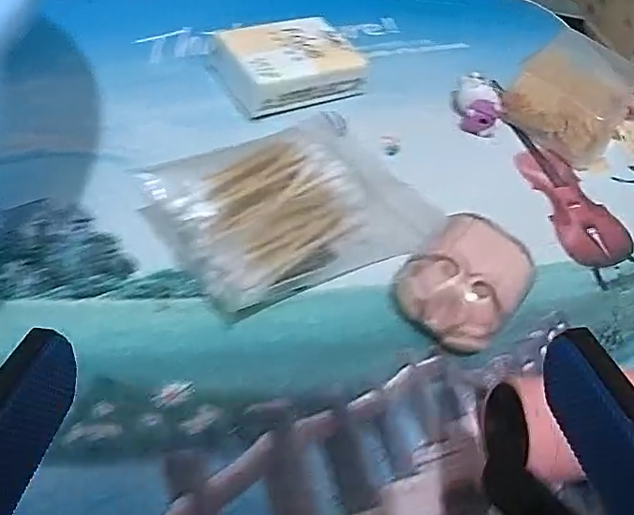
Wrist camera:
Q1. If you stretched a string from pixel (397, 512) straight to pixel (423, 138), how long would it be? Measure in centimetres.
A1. around 17.4cm

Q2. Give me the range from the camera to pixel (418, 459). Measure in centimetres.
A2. around 17.2cm

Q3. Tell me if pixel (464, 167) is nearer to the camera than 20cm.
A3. nope

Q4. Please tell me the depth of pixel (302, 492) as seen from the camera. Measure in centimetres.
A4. around 16.1cm

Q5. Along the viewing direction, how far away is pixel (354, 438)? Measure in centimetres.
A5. around 17.4cm

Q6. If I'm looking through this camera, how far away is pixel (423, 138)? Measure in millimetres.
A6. around 268mm

